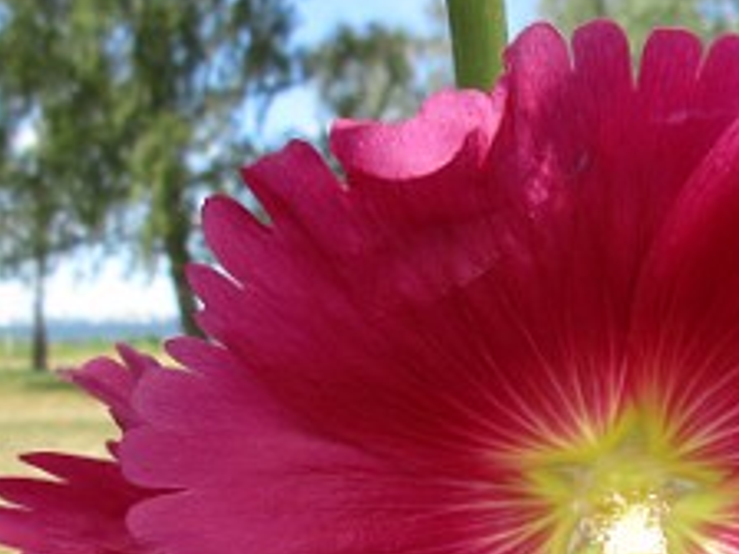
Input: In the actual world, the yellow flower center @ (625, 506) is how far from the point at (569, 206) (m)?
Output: 0.045 metres
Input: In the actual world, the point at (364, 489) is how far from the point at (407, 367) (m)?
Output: 0.013 metres
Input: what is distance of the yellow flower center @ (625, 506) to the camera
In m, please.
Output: 0.227 metres
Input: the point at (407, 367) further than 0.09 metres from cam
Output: yes
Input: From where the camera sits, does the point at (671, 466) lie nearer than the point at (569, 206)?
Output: no
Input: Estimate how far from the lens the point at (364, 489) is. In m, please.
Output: 0.200 metres
